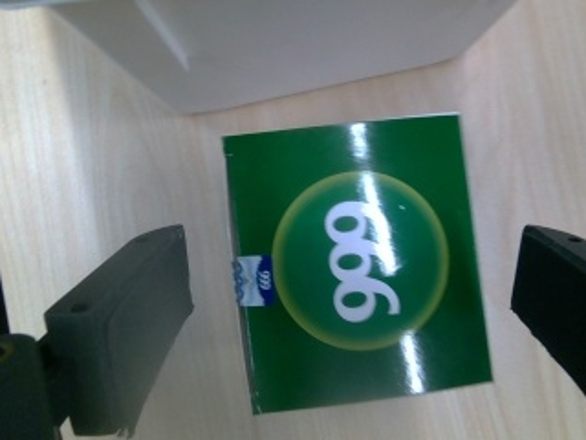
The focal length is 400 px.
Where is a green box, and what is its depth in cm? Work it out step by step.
Position in the image: (358, 292)
Endpoints: (338, 125), (371, 398)
Apparent span = sqrt((371 - 338)^2 + (398 - 125)^2) = 275 px
True span: about 8.4 cm
Depth = focal length * true span / apparent span = 400 * 8.4 / 275 = 12.2 cm
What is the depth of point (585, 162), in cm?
20.0
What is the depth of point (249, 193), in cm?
12.2
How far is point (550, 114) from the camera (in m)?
0.200
